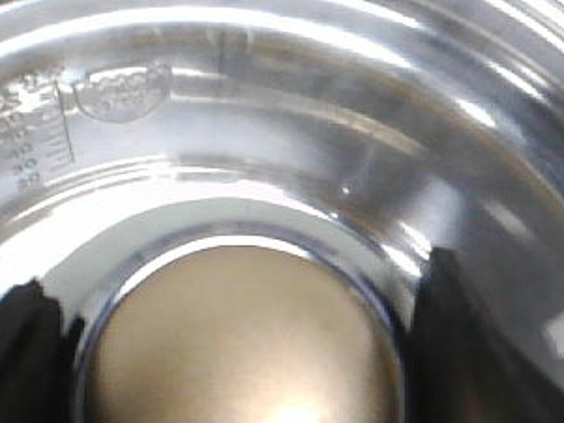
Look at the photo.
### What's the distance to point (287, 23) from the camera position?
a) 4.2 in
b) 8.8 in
b

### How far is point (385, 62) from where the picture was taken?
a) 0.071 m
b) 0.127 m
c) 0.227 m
c

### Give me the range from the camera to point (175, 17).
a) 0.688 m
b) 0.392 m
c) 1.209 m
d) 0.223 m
d

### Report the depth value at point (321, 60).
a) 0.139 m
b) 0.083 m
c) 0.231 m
c

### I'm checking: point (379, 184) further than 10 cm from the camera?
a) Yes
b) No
a

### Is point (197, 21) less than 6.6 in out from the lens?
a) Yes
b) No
b

